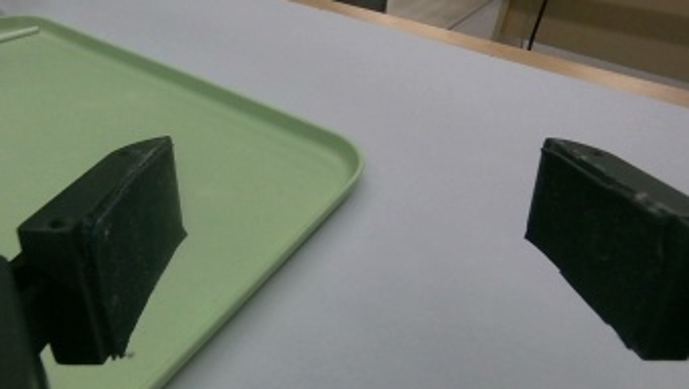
the spot at (576, 359) camera depth: 18.3 cm
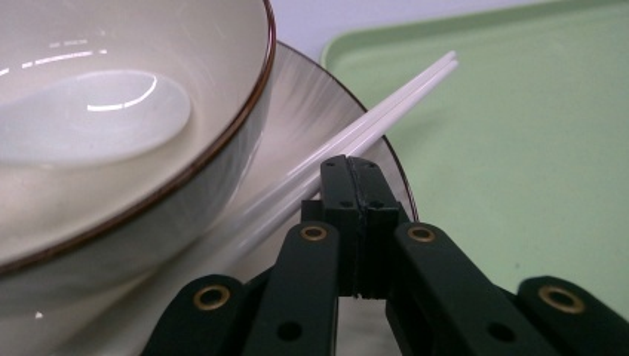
the spot at (140, 54) camera depth: 11.8 cm
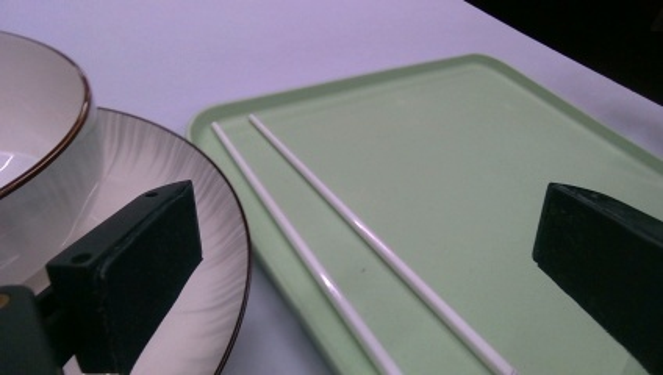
the spot at (227, 197) camera depth: 15.5 cm
